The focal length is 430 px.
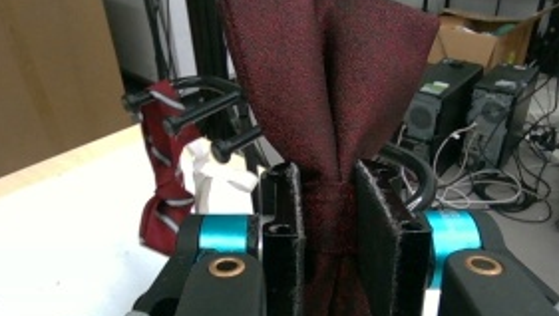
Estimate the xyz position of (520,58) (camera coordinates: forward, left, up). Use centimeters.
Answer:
(230.0, -127.4, 52.5)

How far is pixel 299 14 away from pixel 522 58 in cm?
260.7

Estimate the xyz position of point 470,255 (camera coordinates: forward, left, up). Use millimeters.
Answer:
(69, -31, -16)

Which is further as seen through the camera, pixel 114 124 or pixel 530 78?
pixel 114 124

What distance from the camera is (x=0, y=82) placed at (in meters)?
1.66

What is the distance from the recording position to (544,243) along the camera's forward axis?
1.31 meters

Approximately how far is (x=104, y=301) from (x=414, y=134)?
52.84 inches

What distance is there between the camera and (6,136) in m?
1.74

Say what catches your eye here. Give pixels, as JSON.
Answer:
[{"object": "plain dark red bow tie", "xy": [329, 64]}]

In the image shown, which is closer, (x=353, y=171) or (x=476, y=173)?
(x=353, y=171)

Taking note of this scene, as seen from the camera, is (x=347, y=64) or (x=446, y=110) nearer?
(x=347, y=64)

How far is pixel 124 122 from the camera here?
208.2cm

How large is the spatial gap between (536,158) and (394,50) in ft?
6.28

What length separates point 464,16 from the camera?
2435 mm

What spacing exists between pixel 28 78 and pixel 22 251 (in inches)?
60.78

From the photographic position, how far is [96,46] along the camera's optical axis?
1874mm

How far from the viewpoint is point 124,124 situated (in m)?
2.08

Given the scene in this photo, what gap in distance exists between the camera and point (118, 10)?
2.26 metres
